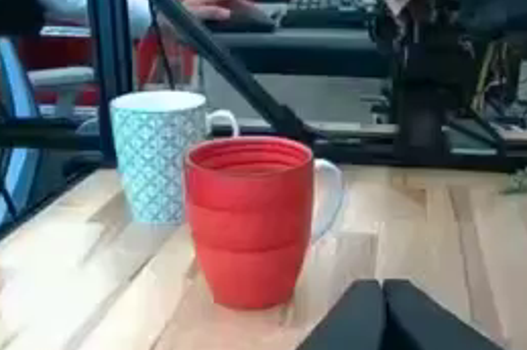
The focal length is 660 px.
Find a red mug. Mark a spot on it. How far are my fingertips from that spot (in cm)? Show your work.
Where the fingertips would meet: pixel (395, 313), depth ≈ 10.9 cm
Red mug: pixel (226, 218), depth ≈ 42.2 cm
Ahead = object depth - fingertip depth = 42.2 - 10.9 = 31.3 cm
Right of the fingertips ≈ -7.7 cm
Down from the fingertips ≈ -0.7 cm
Distance = √(ahead² + right² + down²) = √(31.3² + (-7.7)² + (-0.7)²) = 32.2 cm
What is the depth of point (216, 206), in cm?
42.0
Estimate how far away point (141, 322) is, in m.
0.438
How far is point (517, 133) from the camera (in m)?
0.793
